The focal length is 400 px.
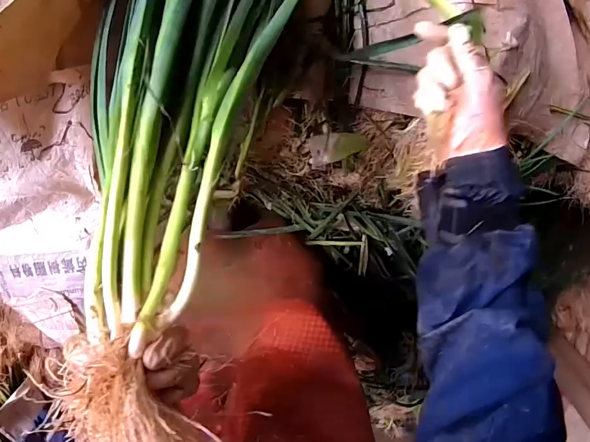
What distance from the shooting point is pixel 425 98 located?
312 millimetres

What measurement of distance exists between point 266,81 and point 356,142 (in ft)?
0.490

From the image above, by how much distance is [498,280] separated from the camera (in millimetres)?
261

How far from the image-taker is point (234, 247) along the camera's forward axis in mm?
780

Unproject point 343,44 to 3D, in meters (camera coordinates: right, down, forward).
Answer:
(0.068, -0.231, 0.482)

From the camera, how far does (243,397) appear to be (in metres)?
0.388

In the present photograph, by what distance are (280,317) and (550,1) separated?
0.604m

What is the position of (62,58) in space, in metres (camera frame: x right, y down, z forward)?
(-0.268, -0.187, 0.370)

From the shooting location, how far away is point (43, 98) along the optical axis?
0.425 metres

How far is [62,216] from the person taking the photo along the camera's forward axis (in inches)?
17.94

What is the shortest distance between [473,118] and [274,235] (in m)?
0.544

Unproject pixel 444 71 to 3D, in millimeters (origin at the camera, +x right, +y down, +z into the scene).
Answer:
(126, -120, 291)

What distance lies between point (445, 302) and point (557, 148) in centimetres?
40.4

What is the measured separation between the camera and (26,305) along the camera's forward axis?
106.7 cm

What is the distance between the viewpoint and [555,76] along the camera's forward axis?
0.470 metres

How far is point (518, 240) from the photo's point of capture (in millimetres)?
261
